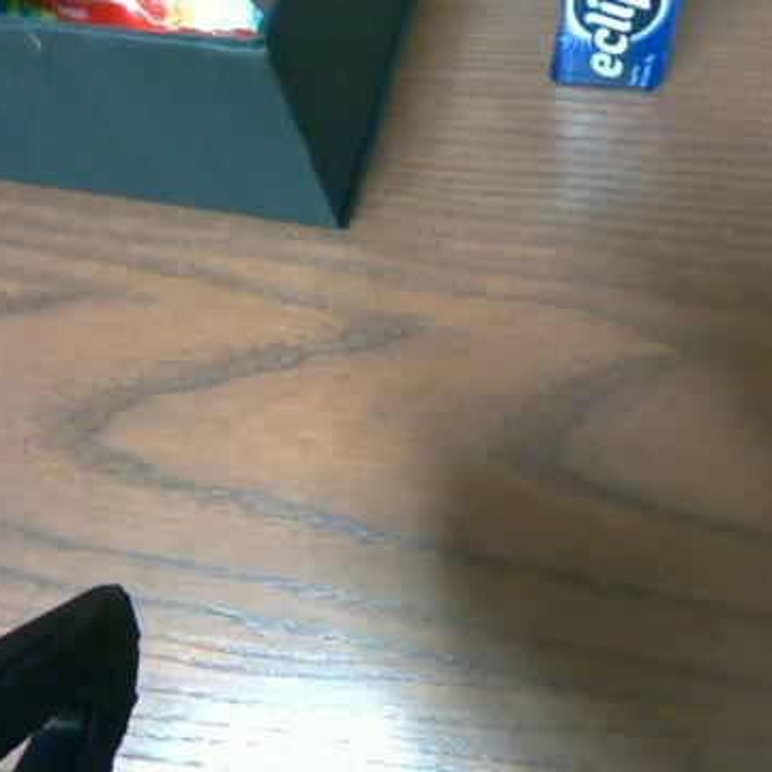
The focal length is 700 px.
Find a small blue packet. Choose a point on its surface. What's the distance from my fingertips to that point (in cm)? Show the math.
Where the fingertips would meet: pixel (461, 638), depth ≈ 9.5 cm
Small blue packet: pixel (614, 35), depth ≈ 22.4 cm
Forward = object depth − fingertip depth = 22.4 − 9.5 = 12.9 cm
Right of the fingertips ≈ 4.9 cm
Down from the fingertips ≈ -14.8 cm
Distance = √(forward² + right² + down²) = √(12.9² + 4.9² + (-14.8)²) = 20.2 cm
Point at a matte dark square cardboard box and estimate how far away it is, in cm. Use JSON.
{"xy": [224, 125], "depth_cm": 18.8}
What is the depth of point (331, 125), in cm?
20.5
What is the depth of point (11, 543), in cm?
20.1
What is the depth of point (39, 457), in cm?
20.9
